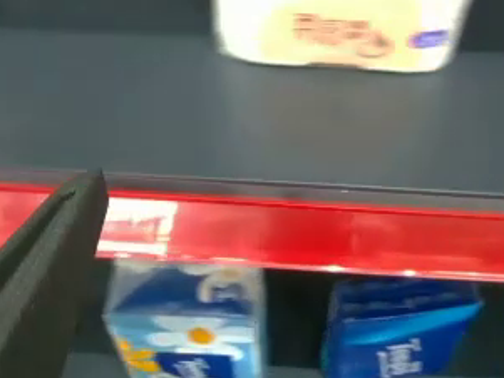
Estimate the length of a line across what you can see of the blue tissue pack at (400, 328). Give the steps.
Physical span ~ 14.3 cm
Edge pixels: (326, 334), (469, 323)
Apparent span = sqrt((469 - 326)**2 + (334 - 323)**2) = 143 px
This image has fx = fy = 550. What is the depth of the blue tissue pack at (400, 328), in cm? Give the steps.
Depth = focal length * physical span / apparent span = 550 * 14.3 / 143 = 55.0 cm
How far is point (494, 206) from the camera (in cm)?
29.2
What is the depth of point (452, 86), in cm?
34.9
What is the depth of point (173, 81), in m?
0.35
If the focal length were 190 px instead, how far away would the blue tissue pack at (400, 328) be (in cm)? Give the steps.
Depth = focal length * physical span / apparent span = 190 * 14.3 / 143 = 19.0 cm
